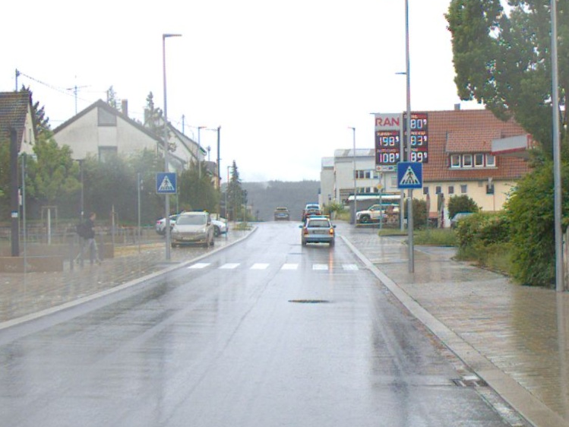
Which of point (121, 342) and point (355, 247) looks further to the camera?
point (121, 342)

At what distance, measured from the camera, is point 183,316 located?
46054 mm

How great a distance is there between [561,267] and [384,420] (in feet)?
38.7

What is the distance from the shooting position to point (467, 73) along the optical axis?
120ft

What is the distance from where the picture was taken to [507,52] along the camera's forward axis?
37.4m

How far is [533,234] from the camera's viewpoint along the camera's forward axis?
26905 mm

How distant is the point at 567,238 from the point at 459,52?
12869 mm

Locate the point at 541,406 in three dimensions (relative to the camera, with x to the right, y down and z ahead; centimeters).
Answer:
(215, 154, 1015)

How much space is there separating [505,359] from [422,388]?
73.3 ft

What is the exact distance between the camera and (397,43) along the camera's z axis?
35.5 meters

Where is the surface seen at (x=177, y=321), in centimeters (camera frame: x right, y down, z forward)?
(-396, 383, 4602)

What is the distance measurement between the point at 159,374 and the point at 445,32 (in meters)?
17.7

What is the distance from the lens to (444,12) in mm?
38156

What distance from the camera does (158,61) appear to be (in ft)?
150

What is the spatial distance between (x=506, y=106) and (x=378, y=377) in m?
9.88

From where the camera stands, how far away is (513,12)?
3925cm

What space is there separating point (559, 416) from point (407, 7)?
26958 millimetres

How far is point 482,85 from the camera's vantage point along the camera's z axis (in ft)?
126

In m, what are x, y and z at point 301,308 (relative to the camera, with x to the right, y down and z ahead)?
(0.52, 2.65, 35.83)
